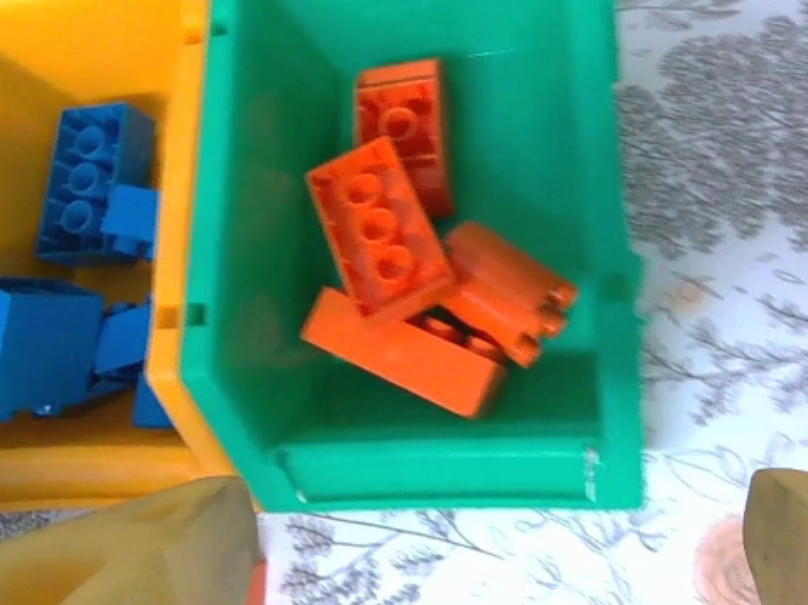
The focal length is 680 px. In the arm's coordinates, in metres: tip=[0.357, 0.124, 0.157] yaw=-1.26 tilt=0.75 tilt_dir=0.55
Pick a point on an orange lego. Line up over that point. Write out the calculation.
Orange lego: at (391, 263)
Going straight down, the gripper lands at: (579, 474)
Offset right in the image: about -0.056 m
Offset up in the image: about 0.065 m
Image right, in the arm's axes = (cos(yaw), sin(yaw)) = (cos(-1.26), sin(-1.26)) = (0.306, -0.952)
Image up, in the arm's axes = (-sin(yaw), cos(yaw)) = (0.952, 0.306)
Move = offset right * image right + offset up * image up = -0.056 * (0.306, -0.952) + 0.065 * (0.952, 0.306) = (0.045, 0.073) m
New position = tip + move = (0.357, 0.124) + (0.045, 0.073) = (0.402, 0.197) m
Length of the move = sqrt(0.045^2 + 0.073^2) = 0.086 m
Lined up already (within 0.02 m)? 0.086 >= 0.02, so no
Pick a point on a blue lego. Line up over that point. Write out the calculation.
Blue lego: at (106, 141)
Going straight down, the gripper lands at: (579, 474)
Offset right in the image: about -0.187 m
Offset up in the image: about 0.131 m
Image right, in the arm's axes = (cos(yaw), sin(yaw)) = (cos(-1.26), sin(-1.26)) = (0.306, -0.952)
Image up, in the arm's axes = (-sin(yaw), cos(yaw)) = (0.952, 0.306)
Move = offset right * image right + offset up * image up = -0.187 * (0.306, -0.952) + 0.131 * (0.952, 0.306) = (0.067, 0.218) m
New position = tip + move = (0.357, 0.124) + (0.067, 0.218) = (0.424, 0.342) m
Length of the move = sqrt(0.067^2 + 0.218^2) = 0.228 m
Lined up already (within 0.02 m)? 0.228 >= 0.02, so no
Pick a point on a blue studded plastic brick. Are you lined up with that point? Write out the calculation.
Blue studded plastic brick: at (21, 346)
Going straight down, the gripper lands at: (579, 474)
Offset right in the image: about -0.175 m
Offset up in the image: about 0.041 m
Image right, in the arm's axes = (cos(yaw), sin(yaw)) = (cos(-1.26), sin(-1.26)) = (0.306, -0.952)
Image up, in the arm's axes = (-sin(yaw), cos(yaw)) = (0.952, 0.306)
Move = offset right * image right + offset up * image up = -0.175 * (0.306, -0.952) + 0.041 * (0.952, 0.306) = (-0.015, 0.179) m
New position = tip + move = (0.357, 0.124) + (-0.015, 0.179) = (0.342, 0.303) m
Length of the move = sqrt((-0.015)^2 + 0.179^2) = 0.180 m
Lined up (within 0.02 m)? 0.180 >= 0.02, so no
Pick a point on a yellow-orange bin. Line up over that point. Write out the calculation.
Yellow-orange bin: at (25, 51)
Going straight down, the gripper lands at: (579, 474)
Offset right in the image: about -0.199 m
Offset up in the image: about 0.155 m
Image right, in the arm's axes = (cos(yaw), sin(yaw)) = (cos(-1.26), sin(-1.26)) = (0.306, -0.952)
Image up, in the arm's axes = (-sin(yaw), cos(yaw)) = (0.952, 0.306)
Move = offset right * image right + offset up * image up = -0.199 * (0.306, -0.952) + 0.155 * (0.952, 0.306) = (0.087, 0.237) m
New position = tip + move = (0.357, 0.124) + (0.087, 0.237) = (0.444, 0.361) m
Length of the move = sqrt(0.087^2 + 0.237^2) = 0.252 m
Lined up already (within 0.02 m)? 0.252 >= 0.02, so no
